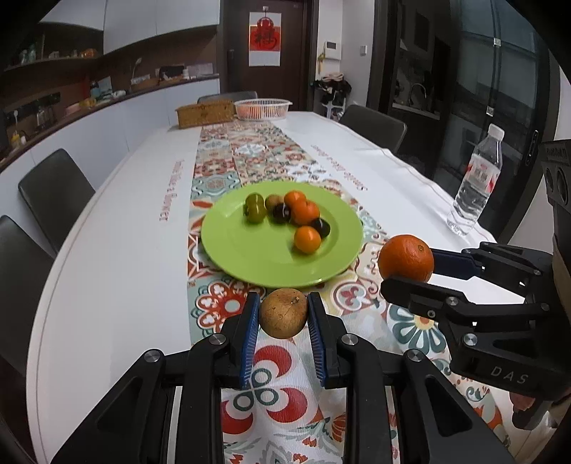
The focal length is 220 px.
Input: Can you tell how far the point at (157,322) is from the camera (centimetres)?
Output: Approximately 19.8 centimetres.
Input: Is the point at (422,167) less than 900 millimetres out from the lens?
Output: nope
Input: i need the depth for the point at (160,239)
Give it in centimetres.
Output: Roughly 29.3 centimetres.
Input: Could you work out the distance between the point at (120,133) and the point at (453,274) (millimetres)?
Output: ~2039 millimetres
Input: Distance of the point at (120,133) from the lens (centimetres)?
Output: Approximately 125.0 centimetres.
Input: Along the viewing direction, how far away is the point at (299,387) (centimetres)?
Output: Approximately 16.1 centimetres.
